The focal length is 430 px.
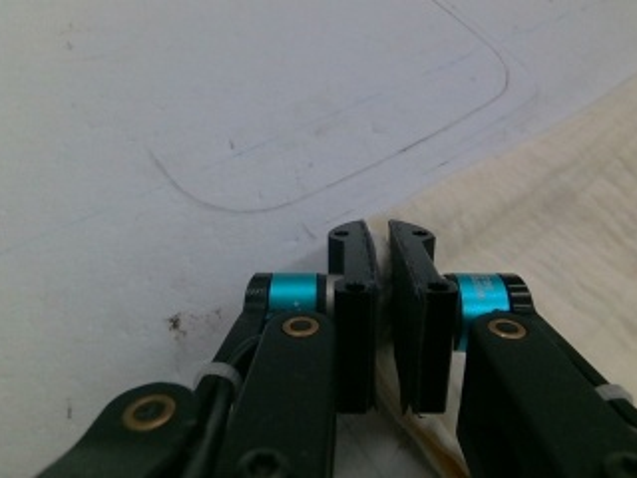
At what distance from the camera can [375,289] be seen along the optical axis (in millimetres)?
77

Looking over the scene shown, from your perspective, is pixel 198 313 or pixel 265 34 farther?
pixel 265 34

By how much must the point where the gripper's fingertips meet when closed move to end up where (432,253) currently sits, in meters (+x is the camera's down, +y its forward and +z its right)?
(-0.004, -0.018, 0.011)

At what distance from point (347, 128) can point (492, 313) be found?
93 mm

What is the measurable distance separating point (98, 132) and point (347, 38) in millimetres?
101

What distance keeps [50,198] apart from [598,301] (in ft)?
0.483

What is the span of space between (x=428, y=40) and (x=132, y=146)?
0.126 metres

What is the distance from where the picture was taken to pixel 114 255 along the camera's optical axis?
0.371 feet

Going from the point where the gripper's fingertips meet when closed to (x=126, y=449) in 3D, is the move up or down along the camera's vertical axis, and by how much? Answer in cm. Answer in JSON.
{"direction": "down", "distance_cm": 1.7}

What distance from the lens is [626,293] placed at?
110 mm

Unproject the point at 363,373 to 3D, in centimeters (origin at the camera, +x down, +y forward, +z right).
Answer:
(2.4, 7.7, 0.8)

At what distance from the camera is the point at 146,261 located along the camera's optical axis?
0.113 meters

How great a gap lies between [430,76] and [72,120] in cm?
12.7

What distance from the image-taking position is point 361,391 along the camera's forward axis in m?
0.078

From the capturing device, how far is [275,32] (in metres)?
0.171

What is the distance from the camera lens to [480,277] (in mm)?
81

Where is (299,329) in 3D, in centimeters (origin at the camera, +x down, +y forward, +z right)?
(1.4, 6.8, -0.3)

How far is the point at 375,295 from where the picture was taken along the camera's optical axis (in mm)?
77

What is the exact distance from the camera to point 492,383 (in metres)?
0.060

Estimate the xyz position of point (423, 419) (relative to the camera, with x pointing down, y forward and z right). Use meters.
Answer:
(0.036, 0.084, 0.021)

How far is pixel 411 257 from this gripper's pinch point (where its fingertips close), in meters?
0.029

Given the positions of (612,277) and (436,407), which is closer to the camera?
(436,407)

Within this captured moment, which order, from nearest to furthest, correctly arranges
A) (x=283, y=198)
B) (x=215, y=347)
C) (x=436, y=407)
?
(x=436, y=407)
(x=215, y=347)
(x=283, y=198)

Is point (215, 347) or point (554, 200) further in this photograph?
point (554, 200)

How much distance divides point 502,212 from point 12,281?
13.0 centimetres

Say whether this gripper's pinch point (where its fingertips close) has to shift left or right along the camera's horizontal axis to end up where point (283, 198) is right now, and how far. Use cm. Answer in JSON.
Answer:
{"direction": "left", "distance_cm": 2.4}

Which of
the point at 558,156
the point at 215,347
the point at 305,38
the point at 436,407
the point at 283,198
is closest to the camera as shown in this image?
the point at 436,407
